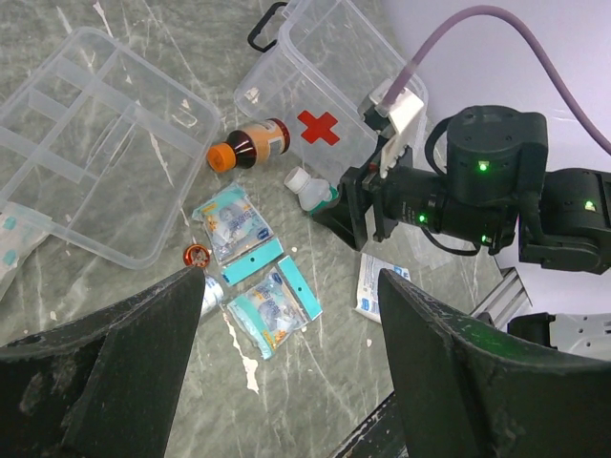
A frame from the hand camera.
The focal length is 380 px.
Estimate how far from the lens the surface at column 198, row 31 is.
46.6 centimeters

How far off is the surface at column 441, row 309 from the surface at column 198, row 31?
48.7 centimeters

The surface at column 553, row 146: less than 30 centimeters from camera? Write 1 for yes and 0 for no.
0

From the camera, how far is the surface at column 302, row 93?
41.5 centimeters

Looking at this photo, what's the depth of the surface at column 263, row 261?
41.5 centimeters

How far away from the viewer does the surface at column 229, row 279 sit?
38.9 centimeters

